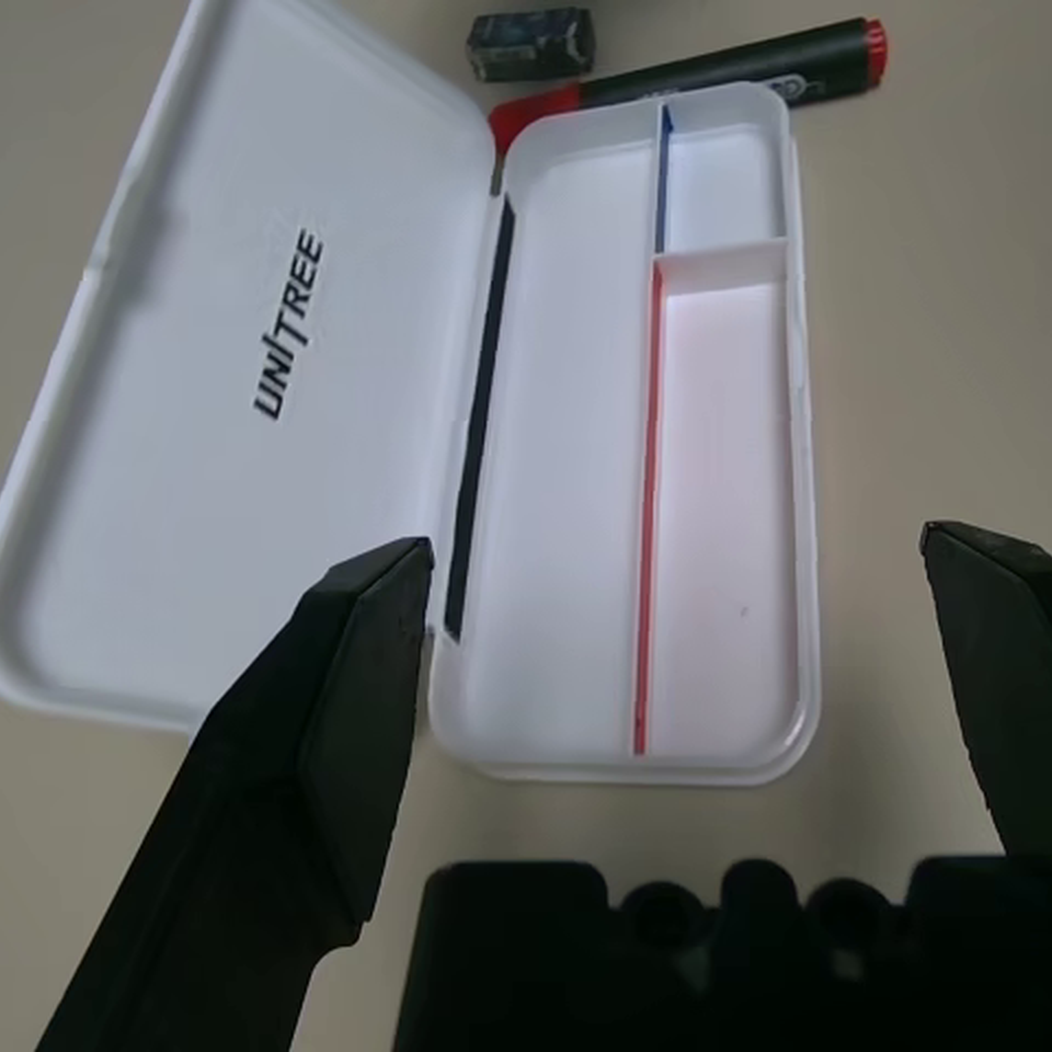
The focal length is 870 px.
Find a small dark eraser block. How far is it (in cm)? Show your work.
Pixel: (533, 33)
Edge pixels: (467, 52), (594, 40)
Apparent size = √((594 - 467)² + (52 - 40)²) = 128 px
Real size ≈ 4.4 cm
Depth = focal length · real size / apparent size = 870 · 4.4 / 128 = 29.9 cm
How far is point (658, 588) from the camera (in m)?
0.210
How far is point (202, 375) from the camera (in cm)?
18.6
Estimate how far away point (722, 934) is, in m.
0.062
